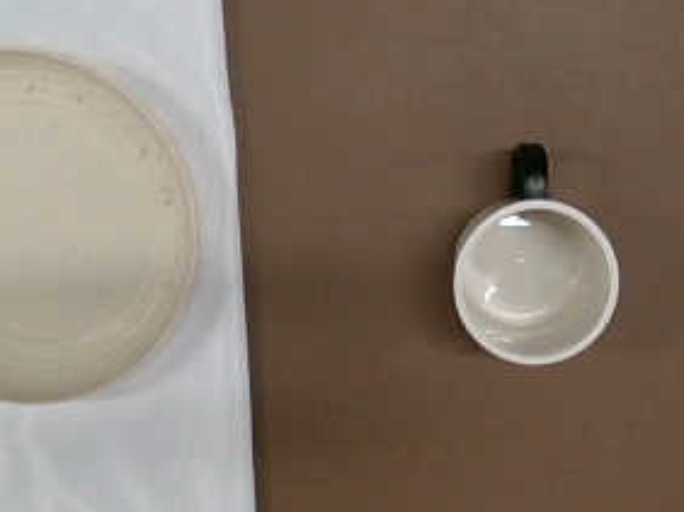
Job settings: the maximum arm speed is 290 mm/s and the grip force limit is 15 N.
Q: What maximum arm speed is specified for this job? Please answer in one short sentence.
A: The maximum arm speed is 290 mm/s.
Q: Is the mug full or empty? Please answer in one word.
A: Empty
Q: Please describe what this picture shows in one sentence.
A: The picture shows, from above, a white-rimmed mug with a black handle on a brown surface, with part of a beige plate on a white cloth at the left.
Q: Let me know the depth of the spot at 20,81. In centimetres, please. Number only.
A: 61.8
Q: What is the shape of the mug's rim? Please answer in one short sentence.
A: The rim of the mug is circular.
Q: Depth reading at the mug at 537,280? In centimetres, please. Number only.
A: 61.4
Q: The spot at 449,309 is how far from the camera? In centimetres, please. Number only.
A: 62.6
